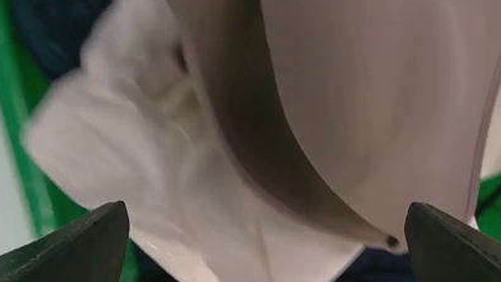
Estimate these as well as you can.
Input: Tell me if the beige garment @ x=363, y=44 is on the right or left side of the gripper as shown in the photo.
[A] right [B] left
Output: [A]
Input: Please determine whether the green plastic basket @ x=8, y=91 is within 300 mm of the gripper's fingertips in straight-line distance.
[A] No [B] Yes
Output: [B]
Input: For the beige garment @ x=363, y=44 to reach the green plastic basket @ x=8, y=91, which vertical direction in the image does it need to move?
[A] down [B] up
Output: [A]
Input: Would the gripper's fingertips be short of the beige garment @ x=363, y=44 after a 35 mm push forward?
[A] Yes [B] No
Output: [A]
